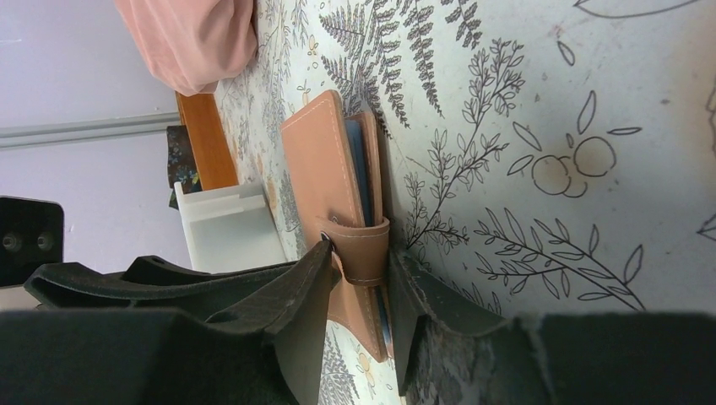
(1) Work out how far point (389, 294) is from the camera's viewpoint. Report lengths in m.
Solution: 0.149 m.
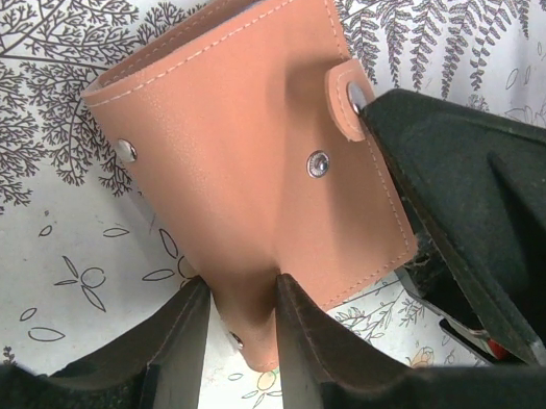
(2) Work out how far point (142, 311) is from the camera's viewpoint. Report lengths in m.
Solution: 0.140 m.
